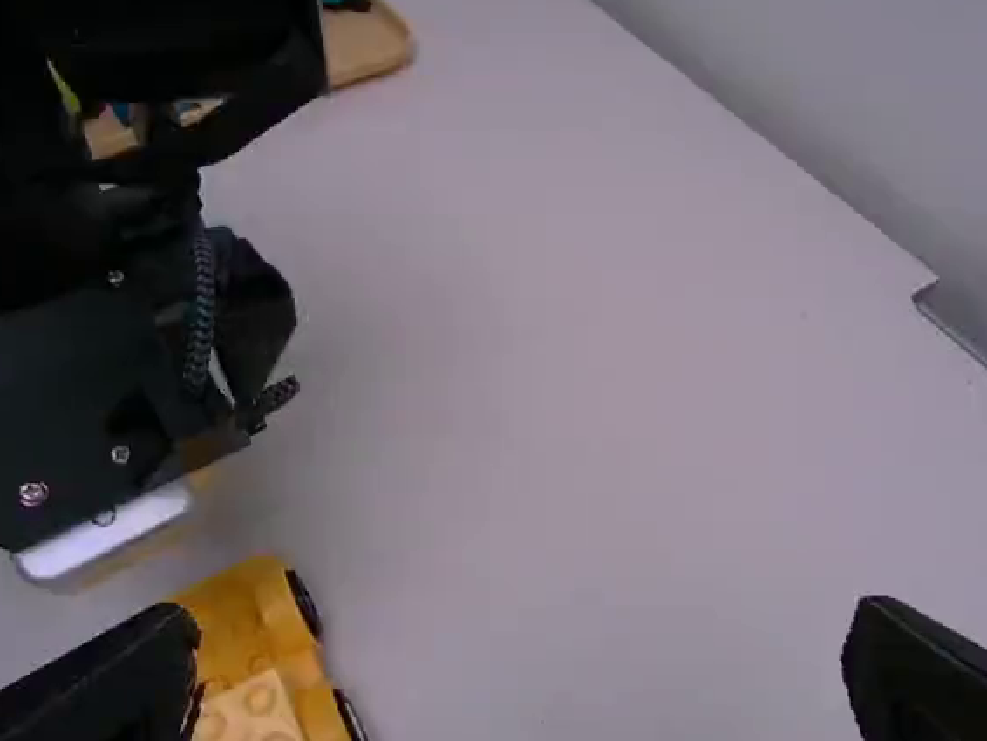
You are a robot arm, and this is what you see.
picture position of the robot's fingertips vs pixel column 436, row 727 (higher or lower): higher
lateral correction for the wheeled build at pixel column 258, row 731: left
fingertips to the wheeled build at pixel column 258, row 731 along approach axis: 71 millimetres
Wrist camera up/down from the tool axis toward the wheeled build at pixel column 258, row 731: down
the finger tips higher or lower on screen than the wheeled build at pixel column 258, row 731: higher
